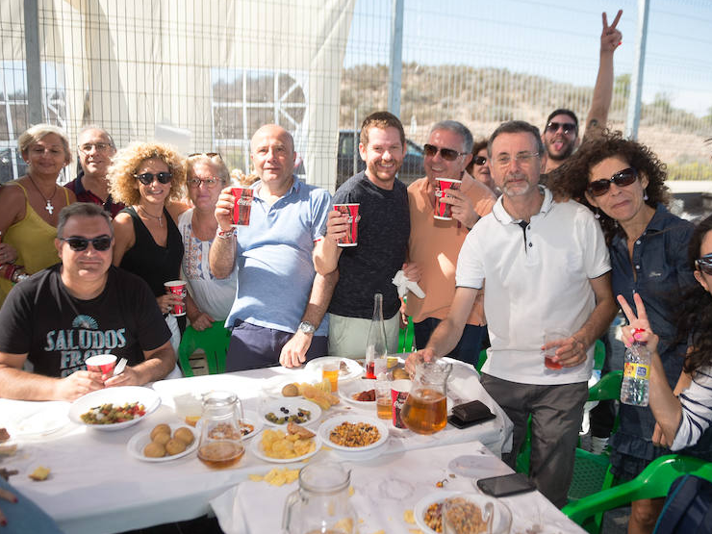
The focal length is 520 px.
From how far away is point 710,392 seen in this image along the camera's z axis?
212cm

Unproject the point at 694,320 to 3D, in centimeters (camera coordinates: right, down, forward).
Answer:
(147, 23, 224)

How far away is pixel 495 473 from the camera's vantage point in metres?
1.85

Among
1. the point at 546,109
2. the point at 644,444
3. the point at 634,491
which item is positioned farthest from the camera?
the point at 546,109

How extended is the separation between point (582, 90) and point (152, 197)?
6625 mm

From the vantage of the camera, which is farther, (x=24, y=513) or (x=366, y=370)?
(x=366, y=370)

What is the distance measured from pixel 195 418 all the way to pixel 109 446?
0.33 meters

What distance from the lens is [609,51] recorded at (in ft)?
15.9

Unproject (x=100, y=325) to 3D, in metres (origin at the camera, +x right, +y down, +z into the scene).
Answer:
(-1.34, 0.31, 2.75)

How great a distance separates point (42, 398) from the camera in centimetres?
233

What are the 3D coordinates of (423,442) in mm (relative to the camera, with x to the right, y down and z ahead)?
(267, 690, 2039)

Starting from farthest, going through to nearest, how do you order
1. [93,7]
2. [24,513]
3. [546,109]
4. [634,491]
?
1. [546,109]
2. [93,7]
3. [634,491]
4. [24,513]

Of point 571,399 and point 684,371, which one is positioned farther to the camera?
point 571,399

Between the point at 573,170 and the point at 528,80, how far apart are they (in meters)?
4.89

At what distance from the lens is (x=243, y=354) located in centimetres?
326

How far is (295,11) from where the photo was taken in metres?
6.30

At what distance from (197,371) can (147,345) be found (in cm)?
135

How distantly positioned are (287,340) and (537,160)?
1801 millimetres

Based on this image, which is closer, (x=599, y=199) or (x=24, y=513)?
(x=24, y=513)

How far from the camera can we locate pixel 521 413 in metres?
2.80

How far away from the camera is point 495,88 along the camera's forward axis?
7.12 m

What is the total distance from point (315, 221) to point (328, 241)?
0.94 feet

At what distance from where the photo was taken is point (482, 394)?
251cm
